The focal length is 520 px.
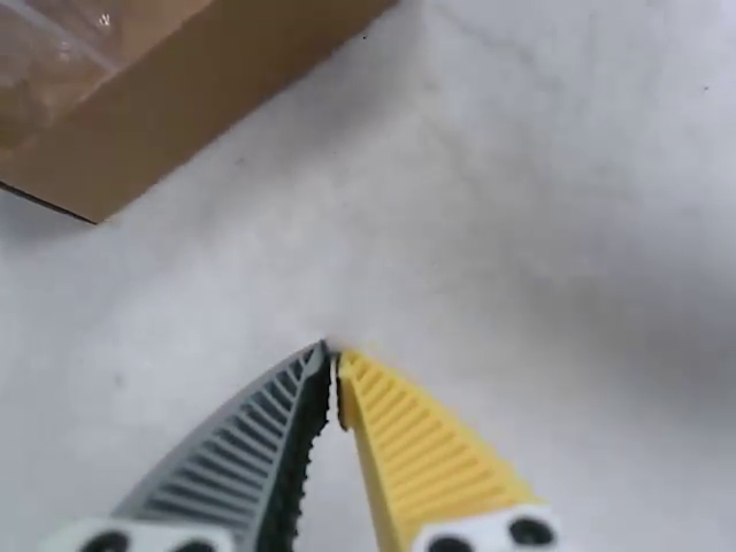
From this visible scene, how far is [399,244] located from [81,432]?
132 millimetres

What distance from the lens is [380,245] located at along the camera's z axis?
182mm

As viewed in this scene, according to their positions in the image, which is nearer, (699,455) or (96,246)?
(699,455)

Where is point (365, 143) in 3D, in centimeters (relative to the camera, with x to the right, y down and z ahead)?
(-0.2, -5.0, 19.3)

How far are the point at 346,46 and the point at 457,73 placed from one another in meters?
0.044

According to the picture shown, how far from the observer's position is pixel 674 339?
0.513ft

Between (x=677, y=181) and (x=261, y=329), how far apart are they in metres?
0.146

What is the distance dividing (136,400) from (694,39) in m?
0.230

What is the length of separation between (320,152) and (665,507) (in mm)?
160

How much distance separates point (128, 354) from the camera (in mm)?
190

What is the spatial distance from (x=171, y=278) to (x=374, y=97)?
10.2cm

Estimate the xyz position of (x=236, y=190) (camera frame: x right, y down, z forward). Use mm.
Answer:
(-51, -33, 199)

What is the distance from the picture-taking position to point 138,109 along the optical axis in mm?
166

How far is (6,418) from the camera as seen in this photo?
194 mm

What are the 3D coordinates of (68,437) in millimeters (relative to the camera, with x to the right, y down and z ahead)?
(-108, 57, 187)

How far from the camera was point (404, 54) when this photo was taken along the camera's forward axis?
198 millimetres

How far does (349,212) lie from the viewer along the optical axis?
18.8 cm

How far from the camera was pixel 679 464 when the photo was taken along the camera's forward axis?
14.9cm

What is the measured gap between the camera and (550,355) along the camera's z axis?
0.162 meters

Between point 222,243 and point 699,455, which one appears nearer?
point 699,455
